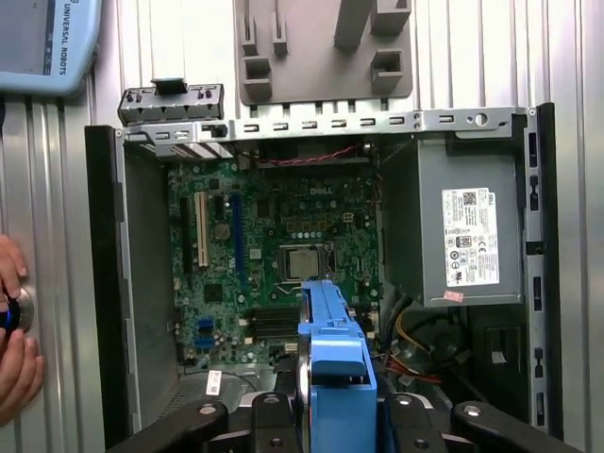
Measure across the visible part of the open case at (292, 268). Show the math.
Actual span: about 35.6 cm
Opposite edges: (95, 277), (557, 258)
Apparent span = sqrt((557 - 95)^2 + (277 - 258)^2) = 462 px
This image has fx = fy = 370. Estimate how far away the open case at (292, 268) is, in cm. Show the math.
Distance from the camera = focal length * actual span / apparent span = 370 * 35.6 / 462 = 28.5 cm
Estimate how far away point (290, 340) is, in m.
0.44
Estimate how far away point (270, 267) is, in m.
0.44
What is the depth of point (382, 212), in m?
0.45
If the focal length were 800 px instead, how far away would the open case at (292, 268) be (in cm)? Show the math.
Distance from the camera = focal length * actual span / apparent span = 800 * 35.6 / 462 = 61.6 cm
